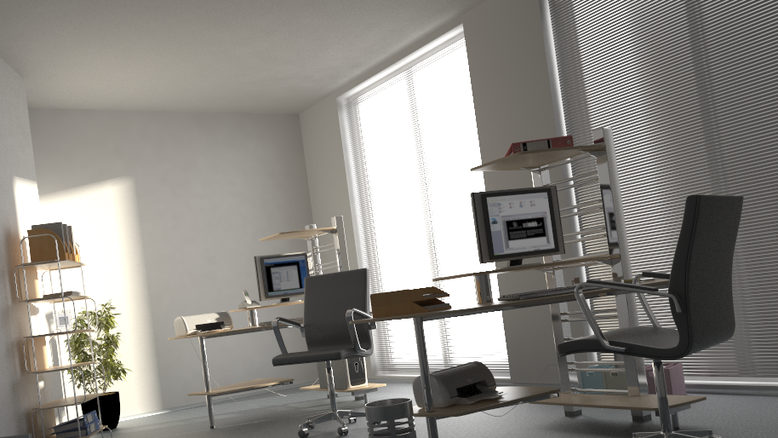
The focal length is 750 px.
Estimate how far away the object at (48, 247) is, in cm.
544.9
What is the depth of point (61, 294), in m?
5.581
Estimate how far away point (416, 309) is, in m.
3.600
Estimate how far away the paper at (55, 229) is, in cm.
547.0
